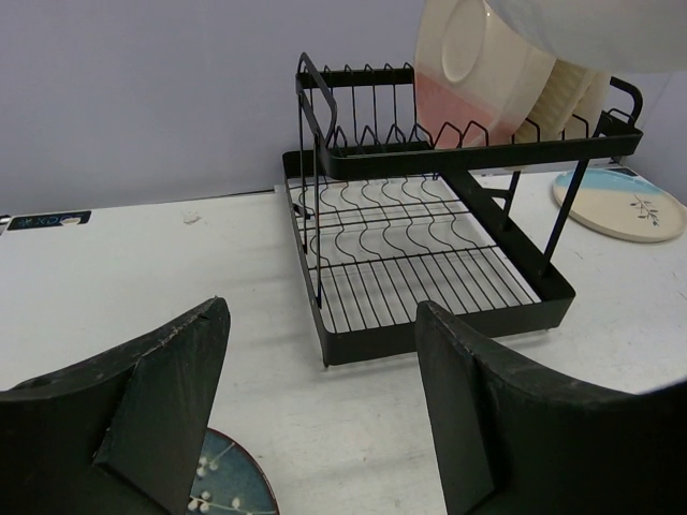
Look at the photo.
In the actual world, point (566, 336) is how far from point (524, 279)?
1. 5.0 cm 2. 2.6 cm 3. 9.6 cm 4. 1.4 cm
3
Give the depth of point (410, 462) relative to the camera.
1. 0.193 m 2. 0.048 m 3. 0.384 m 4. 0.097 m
3
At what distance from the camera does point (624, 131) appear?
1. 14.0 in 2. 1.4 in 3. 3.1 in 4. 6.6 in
1
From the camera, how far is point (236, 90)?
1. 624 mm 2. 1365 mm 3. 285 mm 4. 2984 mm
1
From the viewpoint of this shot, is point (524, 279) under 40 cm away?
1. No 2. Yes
1
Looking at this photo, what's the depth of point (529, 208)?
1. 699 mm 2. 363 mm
1
